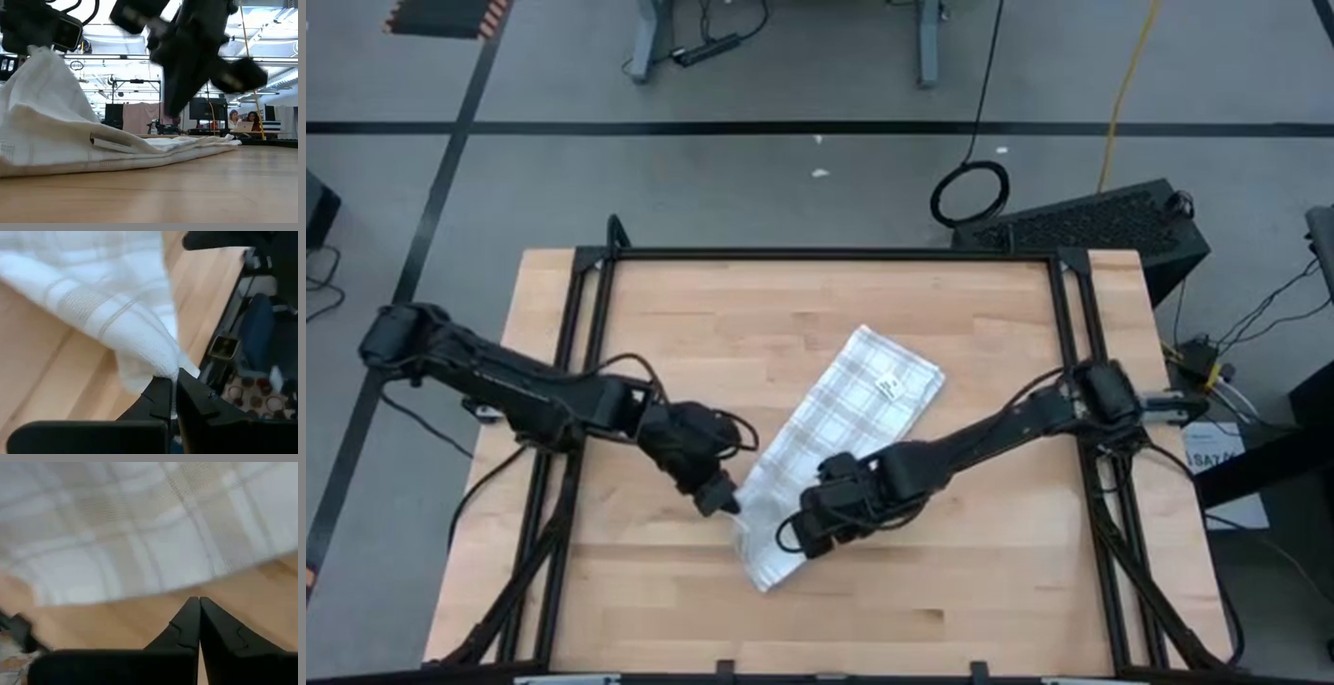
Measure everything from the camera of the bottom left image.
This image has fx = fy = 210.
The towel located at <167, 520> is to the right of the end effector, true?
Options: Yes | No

No

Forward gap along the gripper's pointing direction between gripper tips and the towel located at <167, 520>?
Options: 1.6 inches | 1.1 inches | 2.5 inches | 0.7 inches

2.5 inches

